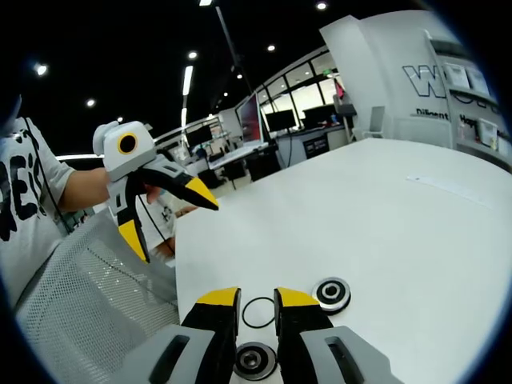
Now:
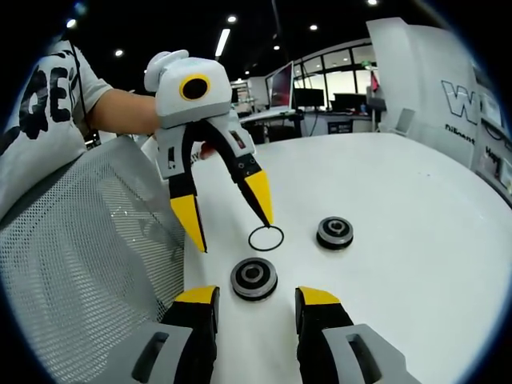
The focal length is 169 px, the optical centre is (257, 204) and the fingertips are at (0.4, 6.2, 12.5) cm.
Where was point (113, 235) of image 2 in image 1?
[112, 322]
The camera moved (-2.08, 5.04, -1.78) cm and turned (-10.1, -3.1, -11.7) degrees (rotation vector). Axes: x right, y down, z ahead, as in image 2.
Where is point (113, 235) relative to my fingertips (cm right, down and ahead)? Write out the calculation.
In image 1: (112, 322)
Lens distortion: too large to triangulate
Depth ≈ 16.0 cm
Right of the camera ≈ -19.0 cm
Down from the camera ≈ 4.1 cm
Offset = (right, down, depth) − fingertips = (-19.0, 4.1, 16.0) − (0.4, 6.2, 12.5) = (-19.4, -2.1, 3.5) cm
Would the fingertips close on that exact spot? no
